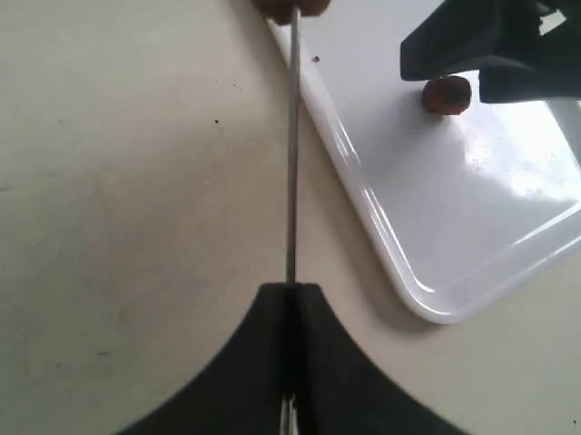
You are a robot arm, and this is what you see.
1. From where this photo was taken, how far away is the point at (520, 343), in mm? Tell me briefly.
The camera is 260 mm from the point at (520, 343).
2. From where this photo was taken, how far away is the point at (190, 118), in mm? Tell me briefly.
The camera is 229 mm from the point at (190, 118).
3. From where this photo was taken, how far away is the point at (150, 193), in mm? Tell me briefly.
The camera is 214 mm from the point at (150, 193).
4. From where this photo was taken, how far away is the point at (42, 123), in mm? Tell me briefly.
The camera is 206 mm from the point at (42, 123).
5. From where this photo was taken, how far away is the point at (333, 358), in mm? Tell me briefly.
The camera is 80 mm from the point at (333, 358).
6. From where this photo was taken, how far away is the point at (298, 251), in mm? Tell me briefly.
The camera is 230 mm from the point at (298, 251).
